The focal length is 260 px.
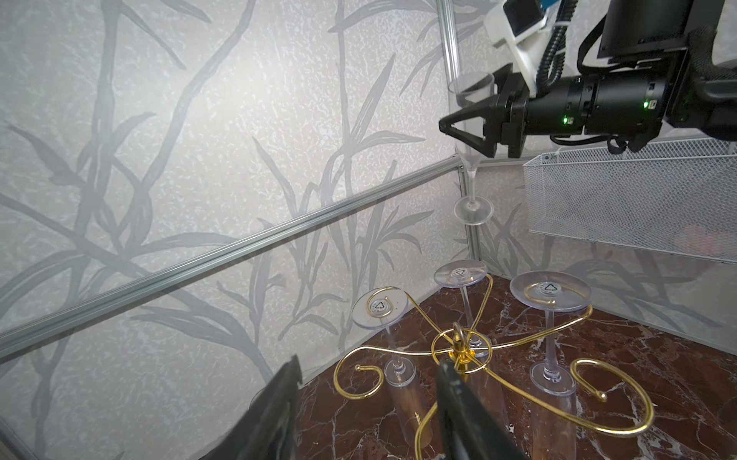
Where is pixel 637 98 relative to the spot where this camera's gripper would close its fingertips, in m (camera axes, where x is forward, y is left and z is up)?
(0.147, -0.254, 0.166)

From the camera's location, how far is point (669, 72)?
23.0 centimetres

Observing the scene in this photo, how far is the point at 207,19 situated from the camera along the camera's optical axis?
1.675 feet

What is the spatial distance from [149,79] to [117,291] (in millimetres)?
378

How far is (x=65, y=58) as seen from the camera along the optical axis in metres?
0.424

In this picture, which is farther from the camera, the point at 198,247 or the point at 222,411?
the point at 222,411

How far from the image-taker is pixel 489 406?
0.364 meters

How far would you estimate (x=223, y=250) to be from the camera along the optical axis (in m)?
0.570

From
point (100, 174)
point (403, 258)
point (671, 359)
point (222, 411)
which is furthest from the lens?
point (403, 258)

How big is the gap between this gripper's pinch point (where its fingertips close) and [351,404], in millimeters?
604

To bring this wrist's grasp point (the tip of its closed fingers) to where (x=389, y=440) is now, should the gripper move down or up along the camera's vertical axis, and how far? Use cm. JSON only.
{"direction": "down", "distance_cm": 34.0}

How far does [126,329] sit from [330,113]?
0.626 meters

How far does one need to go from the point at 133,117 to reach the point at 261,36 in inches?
11.74

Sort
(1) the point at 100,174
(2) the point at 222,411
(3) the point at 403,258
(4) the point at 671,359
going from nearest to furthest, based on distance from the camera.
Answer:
(1) the point at 100,174, (4) the point at 671,359, (2) the point at 222,411, (3) the point at 403,258

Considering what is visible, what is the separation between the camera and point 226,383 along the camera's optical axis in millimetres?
626

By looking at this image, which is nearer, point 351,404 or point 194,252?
point 194,252

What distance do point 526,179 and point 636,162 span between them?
199 millimetres

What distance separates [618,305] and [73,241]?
122.6 centimetres

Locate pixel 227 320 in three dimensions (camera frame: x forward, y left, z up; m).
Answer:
(0.609, 0.331, -0.201)

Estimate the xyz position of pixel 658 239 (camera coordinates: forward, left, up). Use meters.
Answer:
(0.541, -0.612, -0.019)

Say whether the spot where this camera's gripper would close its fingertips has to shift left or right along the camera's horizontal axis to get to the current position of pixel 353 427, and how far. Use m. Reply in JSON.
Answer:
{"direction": "left", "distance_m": 0.028}

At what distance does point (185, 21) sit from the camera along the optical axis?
0.495 metres

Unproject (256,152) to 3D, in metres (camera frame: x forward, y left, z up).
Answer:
(0.594, 0.254, 0.165)

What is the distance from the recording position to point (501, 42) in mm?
263

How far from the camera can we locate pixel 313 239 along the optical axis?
695 mm

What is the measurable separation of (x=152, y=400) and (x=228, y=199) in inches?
17.10

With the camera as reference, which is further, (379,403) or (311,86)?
(311,86)
